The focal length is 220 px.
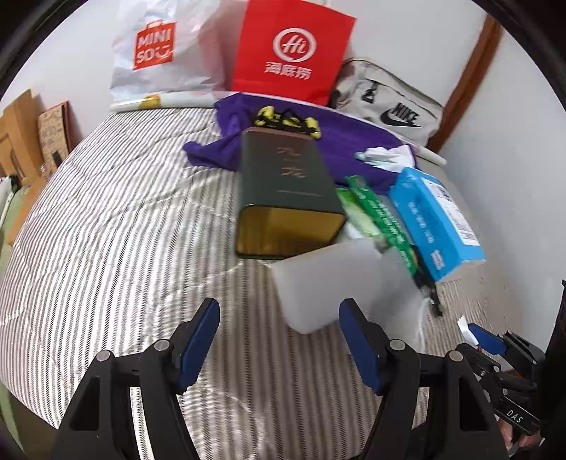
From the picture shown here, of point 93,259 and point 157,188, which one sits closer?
point 93,259

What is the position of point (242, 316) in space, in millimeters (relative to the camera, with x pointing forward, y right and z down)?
(156, -28, 52)

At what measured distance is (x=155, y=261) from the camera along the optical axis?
0.16 meters

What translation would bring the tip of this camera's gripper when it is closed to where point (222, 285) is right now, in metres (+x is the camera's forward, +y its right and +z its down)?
(0.035, -0.045, -0.005)

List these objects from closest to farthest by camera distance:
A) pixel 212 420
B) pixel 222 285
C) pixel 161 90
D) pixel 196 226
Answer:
pixel 212 420, pixel 222 285, pixel 196 226, pixel 161 90

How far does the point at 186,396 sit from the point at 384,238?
21.9 cm

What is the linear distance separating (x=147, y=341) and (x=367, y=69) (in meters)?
0.63

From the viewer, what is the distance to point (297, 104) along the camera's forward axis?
0.36 metres

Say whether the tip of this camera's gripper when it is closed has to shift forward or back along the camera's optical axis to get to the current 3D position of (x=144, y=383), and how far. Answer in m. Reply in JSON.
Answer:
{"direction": "back", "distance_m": 0.080}

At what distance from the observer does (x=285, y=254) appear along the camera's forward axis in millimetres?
187

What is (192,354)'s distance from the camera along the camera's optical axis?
0.240 ft

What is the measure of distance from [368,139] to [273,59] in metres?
0.27

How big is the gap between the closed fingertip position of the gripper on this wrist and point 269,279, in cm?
4.9

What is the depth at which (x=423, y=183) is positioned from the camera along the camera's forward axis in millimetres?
237

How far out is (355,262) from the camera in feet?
0.50

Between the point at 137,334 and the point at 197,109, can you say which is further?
the point at 197,109

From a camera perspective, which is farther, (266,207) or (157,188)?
(157,188)

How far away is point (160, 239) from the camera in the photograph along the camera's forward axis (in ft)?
0.57

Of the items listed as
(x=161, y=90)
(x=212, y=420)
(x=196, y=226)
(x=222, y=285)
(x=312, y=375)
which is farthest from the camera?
(x=161, y=90)

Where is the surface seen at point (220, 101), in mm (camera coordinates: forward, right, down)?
(321, -108, -265)

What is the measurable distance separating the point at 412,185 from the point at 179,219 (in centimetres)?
28.4

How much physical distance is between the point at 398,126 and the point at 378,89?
0.359ft

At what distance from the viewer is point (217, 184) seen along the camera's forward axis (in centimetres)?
23.0

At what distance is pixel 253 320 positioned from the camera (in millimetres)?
156

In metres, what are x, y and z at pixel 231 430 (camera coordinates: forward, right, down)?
(0.106, -0.032, 0.125)

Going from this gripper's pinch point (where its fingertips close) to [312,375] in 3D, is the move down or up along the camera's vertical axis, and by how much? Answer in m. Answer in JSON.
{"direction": "down", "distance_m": 0.061}

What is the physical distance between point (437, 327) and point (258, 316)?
0.20 m
